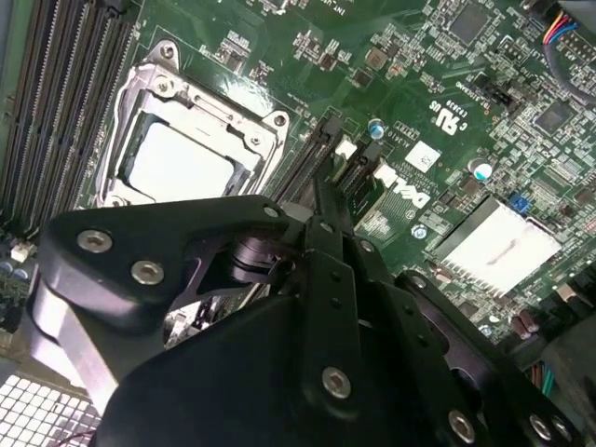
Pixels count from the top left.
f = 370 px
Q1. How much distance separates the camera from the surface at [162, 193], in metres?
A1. about 0.186 metres

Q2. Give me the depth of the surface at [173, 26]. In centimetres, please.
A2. about 15.2 centimetres

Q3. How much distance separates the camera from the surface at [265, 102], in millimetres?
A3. about 166 millimetres

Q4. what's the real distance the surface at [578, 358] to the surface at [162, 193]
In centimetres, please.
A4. about 22.5 centimetres

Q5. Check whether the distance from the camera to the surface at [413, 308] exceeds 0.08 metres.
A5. yep

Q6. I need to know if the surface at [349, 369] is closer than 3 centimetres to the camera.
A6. nope

